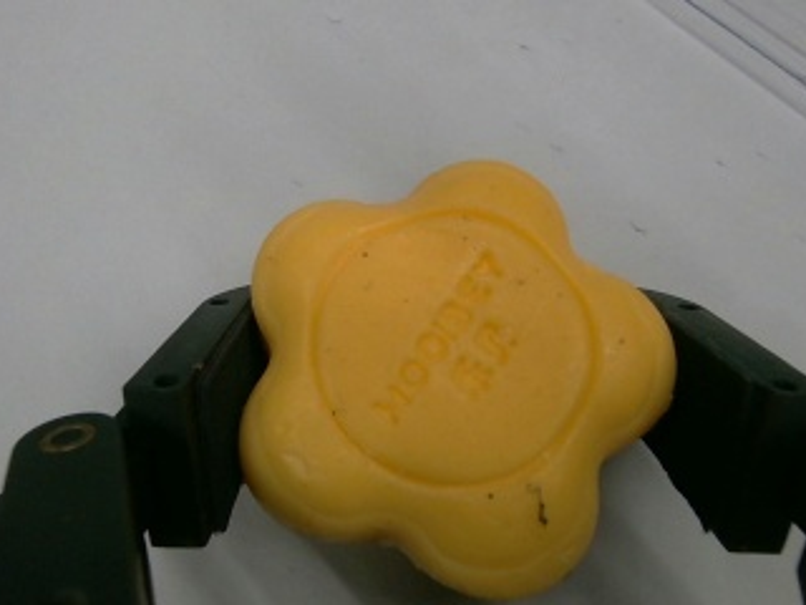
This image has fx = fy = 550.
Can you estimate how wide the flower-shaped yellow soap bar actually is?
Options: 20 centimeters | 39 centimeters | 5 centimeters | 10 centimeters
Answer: 5 centimeters
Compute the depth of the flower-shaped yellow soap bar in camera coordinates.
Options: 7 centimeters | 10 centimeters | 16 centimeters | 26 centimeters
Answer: 7 centimeters
